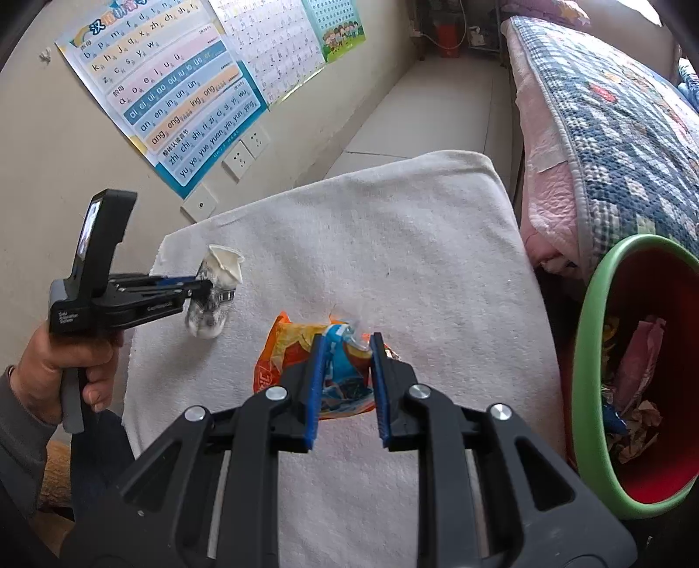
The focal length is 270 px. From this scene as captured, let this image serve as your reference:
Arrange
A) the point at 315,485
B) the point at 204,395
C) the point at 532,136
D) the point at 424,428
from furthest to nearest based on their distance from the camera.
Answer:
the point at 532,136
the point at 204,395
the point at 315,485
the point at 424,428

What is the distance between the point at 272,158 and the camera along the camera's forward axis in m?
0.799

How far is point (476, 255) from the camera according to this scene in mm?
240

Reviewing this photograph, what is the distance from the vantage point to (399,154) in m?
0.997

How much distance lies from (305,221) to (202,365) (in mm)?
214

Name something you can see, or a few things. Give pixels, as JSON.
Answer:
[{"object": "trash bin", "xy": [587, 349]}]

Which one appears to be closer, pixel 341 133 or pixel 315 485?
pixel 315 485

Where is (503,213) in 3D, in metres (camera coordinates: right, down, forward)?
(0.168, -0.066, 0.250)

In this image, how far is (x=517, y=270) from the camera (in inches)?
8.65

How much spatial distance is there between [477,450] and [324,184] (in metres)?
0.337

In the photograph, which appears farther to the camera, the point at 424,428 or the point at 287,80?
the point at 287,80

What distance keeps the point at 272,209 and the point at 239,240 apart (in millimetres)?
62

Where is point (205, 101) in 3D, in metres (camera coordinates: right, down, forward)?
(-0.369, -0.452, 0.519)

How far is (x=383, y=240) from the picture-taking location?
0.278 meters

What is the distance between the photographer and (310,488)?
7.06 inches

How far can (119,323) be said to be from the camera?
0.137 meters

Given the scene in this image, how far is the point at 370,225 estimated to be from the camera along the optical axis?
0.956 ft

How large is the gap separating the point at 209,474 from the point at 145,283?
244mm
